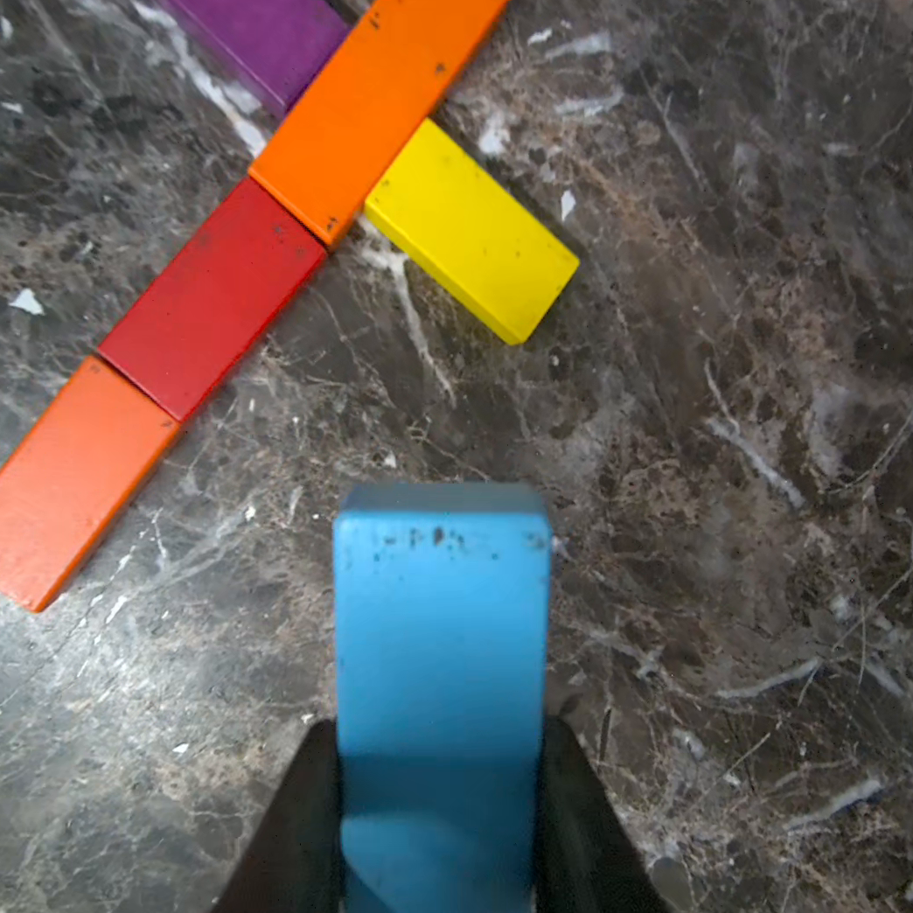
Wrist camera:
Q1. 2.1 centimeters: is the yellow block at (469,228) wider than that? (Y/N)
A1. Y

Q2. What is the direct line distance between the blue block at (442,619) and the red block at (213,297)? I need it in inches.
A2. Roughly 4.6 inches.

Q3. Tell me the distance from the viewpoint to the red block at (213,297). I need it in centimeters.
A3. That's 16.1 centimeters.

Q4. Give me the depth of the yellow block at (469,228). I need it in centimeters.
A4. It's 17.1 centimeters away.

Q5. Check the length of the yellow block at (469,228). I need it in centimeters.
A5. It measures roughly 6.0 centimeters.

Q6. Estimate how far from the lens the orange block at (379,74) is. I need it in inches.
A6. That's 6.5 inches.

